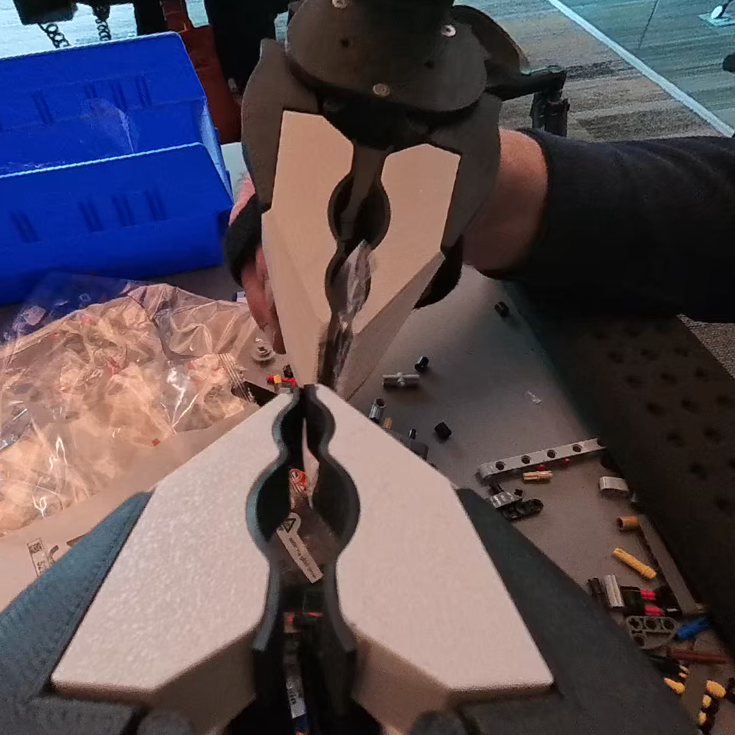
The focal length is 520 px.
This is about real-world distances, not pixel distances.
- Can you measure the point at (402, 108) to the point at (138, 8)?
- 150.8 cm.
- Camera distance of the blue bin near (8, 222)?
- 35.0 cm.
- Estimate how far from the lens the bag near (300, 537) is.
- 27.1 cm.
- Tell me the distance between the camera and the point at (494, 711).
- 5.8 cm.
